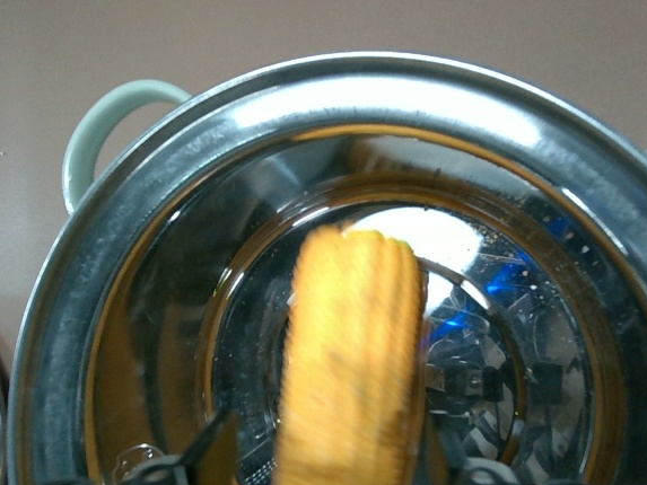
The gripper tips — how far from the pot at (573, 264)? Around 11 centimeters to the pot at (573, 264).
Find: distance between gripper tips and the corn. The fingertips are 2 centimeters from the corn.
